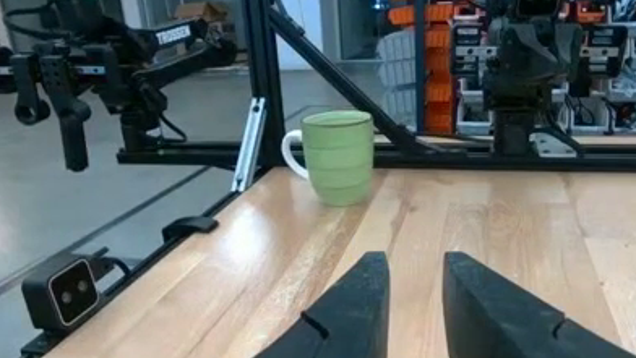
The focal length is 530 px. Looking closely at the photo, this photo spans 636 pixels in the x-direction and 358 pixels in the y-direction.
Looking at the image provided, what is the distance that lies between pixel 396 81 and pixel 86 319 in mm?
2372

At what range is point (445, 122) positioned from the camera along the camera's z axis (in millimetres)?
2602

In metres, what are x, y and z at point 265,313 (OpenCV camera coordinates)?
(-0.042, 0.110, 0.435)

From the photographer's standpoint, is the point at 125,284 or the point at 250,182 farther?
the point at 250,182

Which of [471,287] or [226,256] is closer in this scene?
[471,287]

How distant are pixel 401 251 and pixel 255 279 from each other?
14.4 cm

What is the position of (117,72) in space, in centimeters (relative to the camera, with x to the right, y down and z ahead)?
(-28.1, -15.1, 76.7)

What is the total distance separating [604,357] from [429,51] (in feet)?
8.47

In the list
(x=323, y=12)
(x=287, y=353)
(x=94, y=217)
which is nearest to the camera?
(x=287, y=353)

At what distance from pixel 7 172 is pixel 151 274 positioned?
3.94m

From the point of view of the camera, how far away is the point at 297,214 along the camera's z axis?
62.8 cm

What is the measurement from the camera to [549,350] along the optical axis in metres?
0.06

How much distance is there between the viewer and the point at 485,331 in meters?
0.08

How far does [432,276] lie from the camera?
46.5 cm

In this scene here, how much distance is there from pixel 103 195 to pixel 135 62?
8.939 ft

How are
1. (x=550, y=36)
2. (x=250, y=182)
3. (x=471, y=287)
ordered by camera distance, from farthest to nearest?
(x=250, y=182)
(x=550, y=36)
(x=471, y=287)

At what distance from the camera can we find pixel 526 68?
521 millimetres

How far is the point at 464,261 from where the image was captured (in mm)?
98

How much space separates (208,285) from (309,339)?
433 mm

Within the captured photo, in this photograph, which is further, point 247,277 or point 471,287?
point 247,277

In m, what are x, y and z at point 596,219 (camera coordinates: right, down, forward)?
(0.300, 0.044, 0.540)

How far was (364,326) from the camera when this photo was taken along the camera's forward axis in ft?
0.23

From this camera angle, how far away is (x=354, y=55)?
5.47 metres
